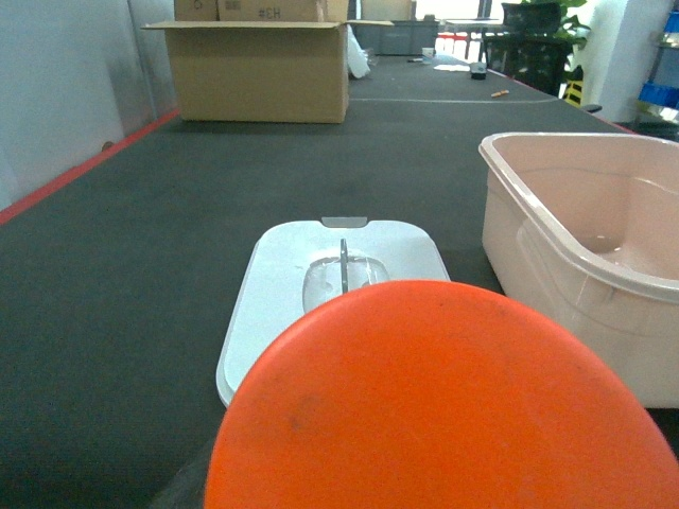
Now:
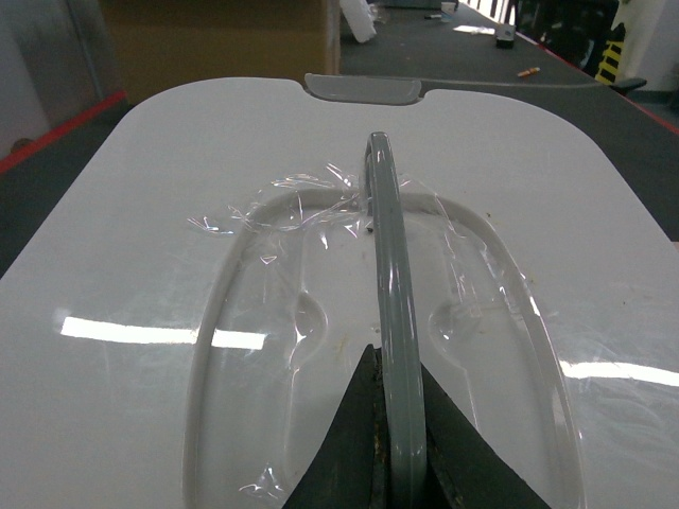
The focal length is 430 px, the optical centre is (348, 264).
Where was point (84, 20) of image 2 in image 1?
[147, 57]
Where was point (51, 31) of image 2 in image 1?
[127, 63]
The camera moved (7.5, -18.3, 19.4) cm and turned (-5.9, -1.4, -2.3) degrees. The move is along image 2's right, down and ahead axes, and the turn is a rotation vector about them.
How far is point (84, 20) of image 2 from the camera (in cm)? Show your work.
Match in image 1: (147, 57)
Lens distortion: small
Corrected for the turn = (147, 57) rotated by (5.9, 1.4, 2.3) degrees = (158, -6)
Shift in x = 158 − 84 = 74 px
Pixels from centre = 158 − 348 = -190 px
Depth = (focal length × move right − pixels from centre × move ahead) / shift = (430 × 7.5 − (-190) × 19.4) / 74 = (3225 − (-3686)) / 74 = 6911 / 74 = 93.4 cm
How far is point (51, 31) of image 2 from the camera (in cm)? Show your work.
Match in image 1: (127, 63)
Lens distortion: small
Corrected for the turn = (127, 63) rotated by (5.9, 1.4, 2.3) degrees = (137, 0)
Shift in x = 137 − 51 = 86 px
Pixels from centre = 137 − 348 = -211 px
Depth = (focal length × move right − pixels from centre × move ahead) / shift = (430 × 7.5 − (-211) × 19.4) / 86 = (3225 − (-4093.4)) / 86 = 7318.4 / 86 = 85.1 cm
